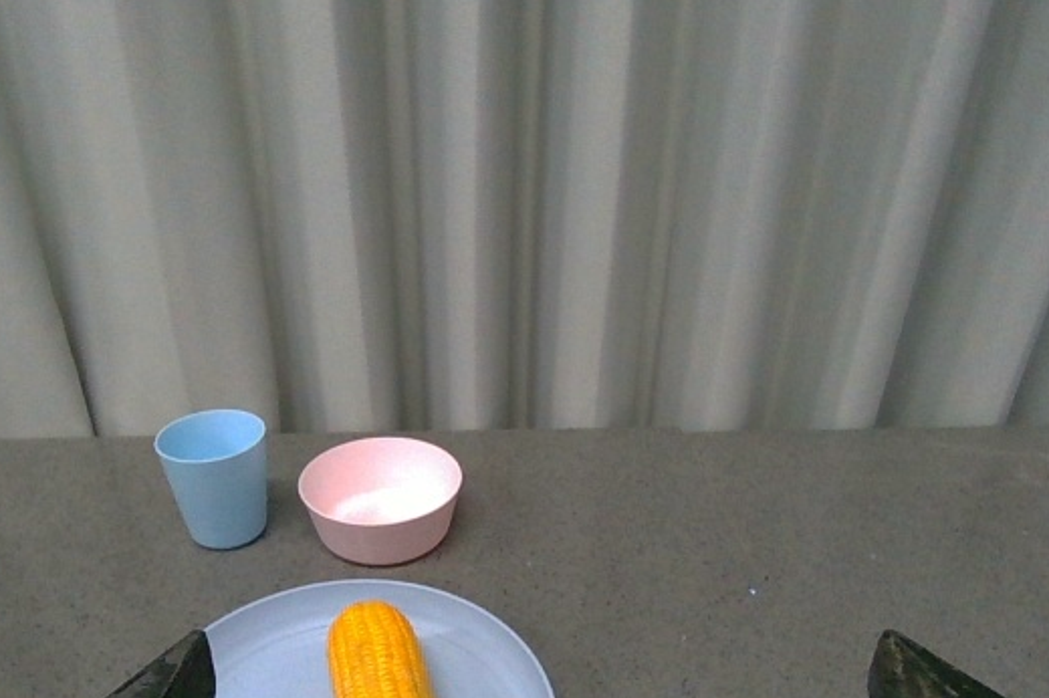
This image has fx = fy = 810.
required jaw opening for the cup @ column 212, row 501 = 7 centimeters
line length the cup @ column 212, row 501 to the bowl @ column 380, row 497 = 13 centimeters
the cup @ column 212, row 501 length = 10 centimeters
